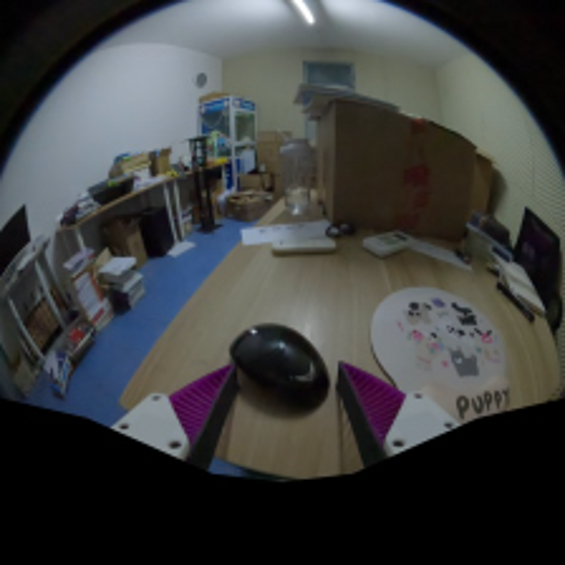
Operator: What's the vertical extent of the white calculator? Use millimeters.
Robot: Approx. 19 millimetres
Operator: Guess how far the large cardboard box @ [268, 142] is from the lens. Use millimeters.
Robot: Approx. 2767 millimetres
